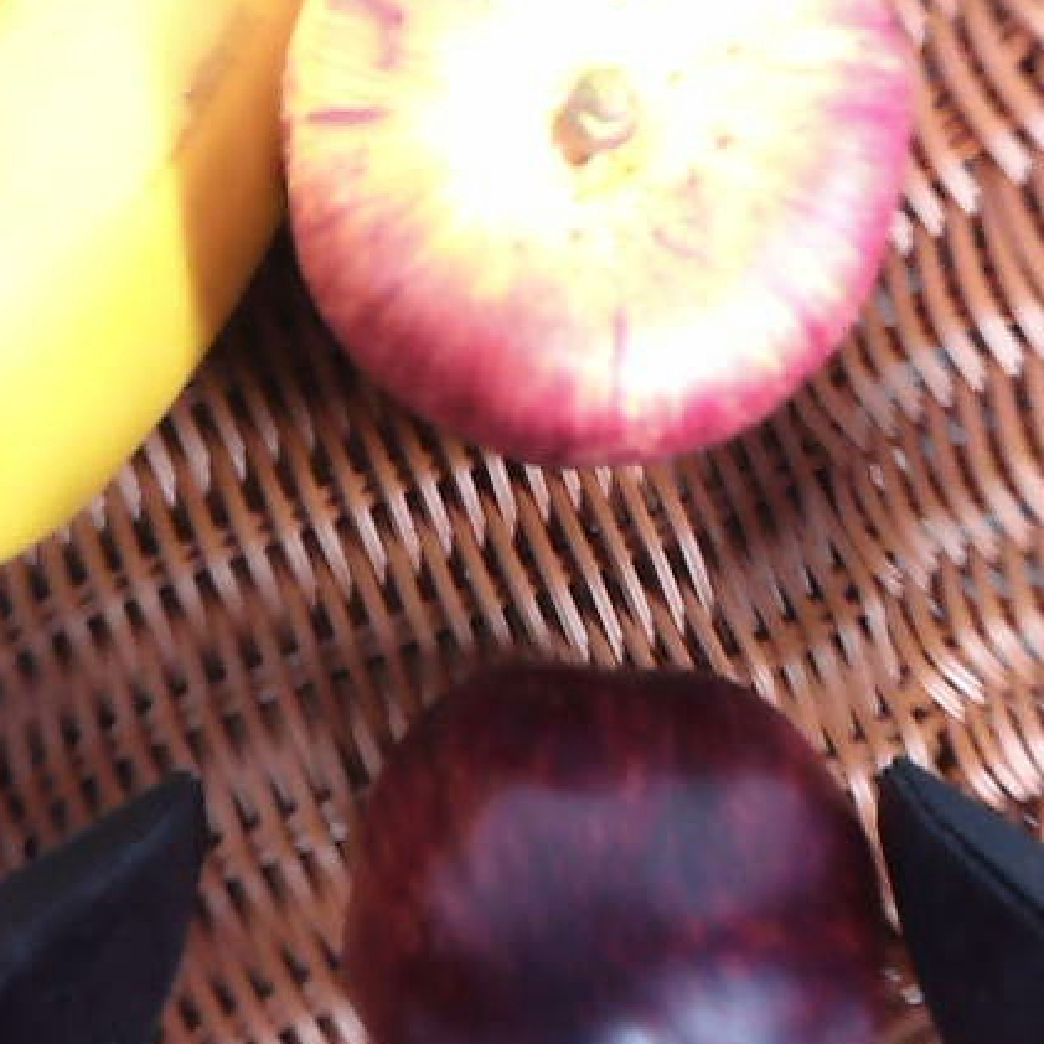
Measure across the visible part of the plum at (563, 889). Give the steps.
Physical size ~ 5.5 cm
Endpoints: (353, 889), (876, 889)
Size in pixels = 876 - 353 = 523 px
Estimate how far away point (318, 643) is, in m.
0.170
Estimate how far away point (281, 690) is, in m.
0.169
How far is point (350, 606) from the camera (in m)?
0.172
